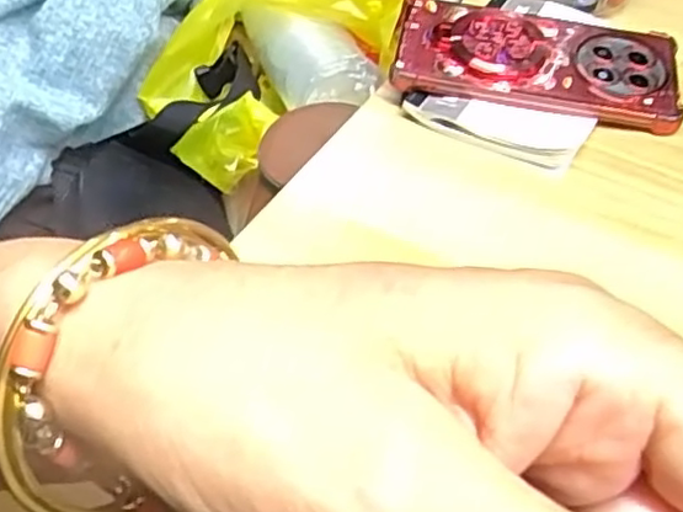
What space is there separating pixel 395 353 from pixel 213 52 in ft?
1.83

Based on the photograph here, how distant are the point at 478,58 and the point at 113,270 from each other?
1.149 feet

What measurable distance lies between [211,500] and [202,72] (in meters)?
0.55

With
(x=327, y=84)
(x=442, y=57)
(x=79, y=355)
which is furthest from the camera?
(x=327, y=84)

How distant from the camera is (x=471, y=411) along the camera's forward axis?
115 millimetres

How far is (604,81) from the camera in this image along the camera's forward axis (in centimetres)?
44.3

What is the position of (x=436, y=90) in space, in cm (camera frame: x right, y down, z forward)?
(5.4, -9.4, 44.4)

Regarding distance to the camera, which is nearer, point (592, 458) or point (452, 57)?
point (592, 458)

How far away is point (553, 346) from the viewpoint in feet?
0.37

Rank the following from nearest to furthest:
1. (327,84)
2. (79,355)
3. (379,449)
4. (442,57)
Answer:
(379,449) → (79,355) → (442,57) → (327,84)

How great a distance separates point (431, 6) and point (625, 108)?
0.426 ft

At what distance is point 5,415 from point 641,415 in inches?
4.13

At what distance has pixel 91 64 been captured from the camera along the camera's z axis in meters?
0.59

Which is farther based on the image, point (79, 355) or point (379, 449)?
point (79, 355)

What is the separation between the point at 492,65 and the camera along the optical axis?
44.3cm

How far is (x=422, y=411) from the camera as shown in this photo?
11.0 cm

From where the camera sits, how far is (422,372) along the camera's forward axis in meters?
0.11

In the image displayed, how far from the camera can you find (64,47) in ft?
1.92

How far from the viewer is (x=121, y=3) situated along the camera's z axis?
59.5 cm

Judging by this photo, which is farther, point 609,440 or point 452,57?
point 452,57

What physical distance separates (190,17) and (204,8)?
0.01 metres

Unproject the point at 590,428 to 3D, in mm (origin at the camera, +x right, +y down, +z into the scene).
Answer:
(36, 25, 114)

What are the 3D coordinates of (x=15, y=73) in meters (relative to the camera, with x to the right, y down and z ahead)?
(-0.247, -0.138, 0.591)
